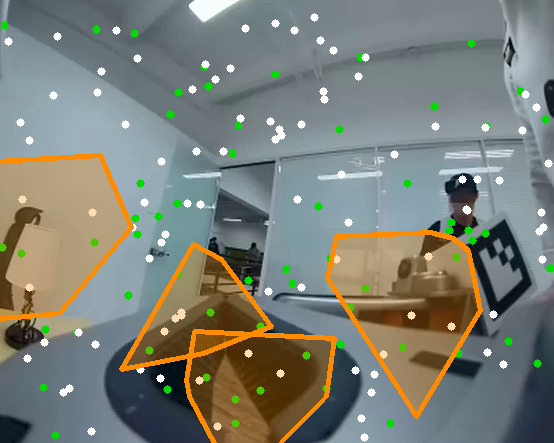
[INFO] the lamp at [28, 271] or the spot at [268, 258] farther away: The spot at [268, 258]
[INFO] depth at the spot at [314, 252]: 7 feet
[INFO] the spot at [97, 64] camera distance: 4 feet
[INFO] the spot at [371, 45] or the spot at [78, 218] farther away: The spot at [371, 45]
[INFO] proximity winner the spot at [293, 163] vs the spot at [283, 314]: The spot at [283, 314]
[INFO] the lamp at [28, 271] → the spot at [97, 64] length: 7 feet
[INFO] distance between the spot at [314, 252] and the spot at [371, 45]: 7 feet
